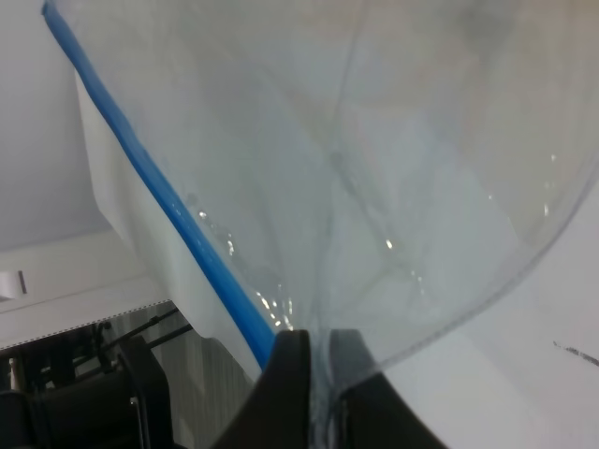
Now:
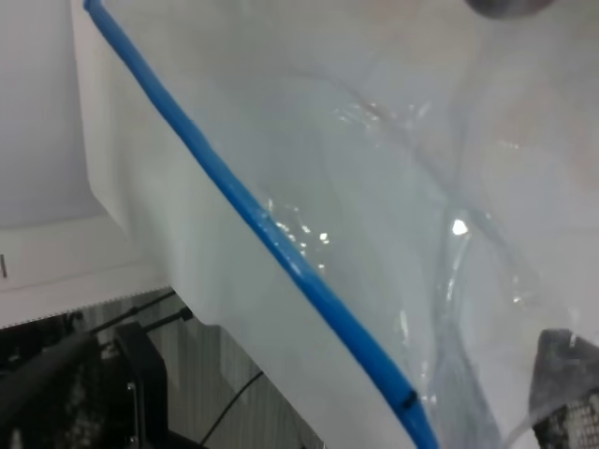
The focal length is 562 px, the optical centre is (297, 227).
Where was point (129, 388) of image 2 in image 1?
[132, 403]
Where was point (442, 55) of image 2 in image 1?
[390, 66]
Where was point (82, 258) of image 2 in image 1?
[98, 272]
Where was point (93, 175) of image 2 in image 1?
[98, 191]
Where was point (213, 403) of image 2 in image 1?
[239, 410]
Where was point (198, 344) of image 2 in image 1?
[222, 352]
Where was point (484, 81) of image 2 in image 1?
[430, 91]
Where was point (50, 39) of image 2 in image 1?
[50, 60]
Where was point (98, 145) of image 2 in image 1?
[101, 161]
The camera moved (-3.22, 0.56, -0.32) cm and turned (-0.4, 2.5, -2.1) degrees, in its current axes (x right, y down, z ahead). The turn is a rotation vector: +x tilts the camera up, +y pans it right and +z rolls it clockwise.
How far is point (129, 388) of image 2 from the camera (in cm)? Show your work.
Same point in image 1: (132, 403)
Lens distortion: small
Corrected for the turn = (132, 403) rotated by (0.4, -2.5, 2.1) degrees = (99, 394)
Parallax in x = 99 − 129 = -30 px
Pixels from centre = 99 − 297 = -198 px
Depth = (focal length × move right − pixels from centre × move ahead) / parallax = (562 × (-3.22) − (-198) × (-0.32)) / (-30) = (-1809.64 − 63.36) / (-30) = -1873 / (-30) = 62.4 cm
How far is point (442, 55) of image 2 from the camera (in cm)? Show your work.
Same point in image 1: (390, 66)
Lens distortion: small
Corrected for the turn = (390, 66) rotated by (0.4, -2.5, 2.1) degrees = (371, 66)
Parallax in x = 371 − 442 = -71 px
Pixels from centre = 371 − 297 = 74 px
Depth = (focal length × move right − pixels from centre × move ahead) / parallax = (562 × (-3.22) − 74 × (-0.32)) / (-71) = (-1809.64 − (-23.68)) / (-71) = -1785.96 / (-71) = 25.2 cm
